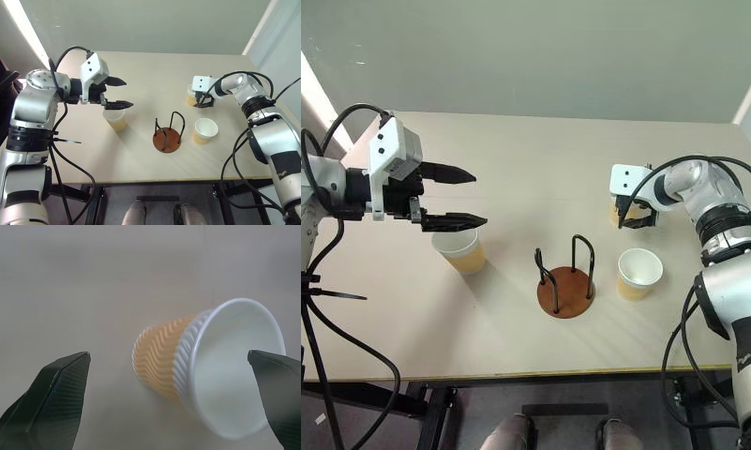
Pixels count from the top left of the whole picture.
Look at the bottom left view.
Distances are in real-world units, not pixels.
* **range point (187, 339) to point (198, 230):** 149 millimeters
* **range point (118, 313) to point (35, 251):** 70 millimeters
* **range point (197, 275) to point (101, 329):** 107 millimeters
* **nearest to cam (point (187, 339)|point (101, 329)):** point (187, 339)
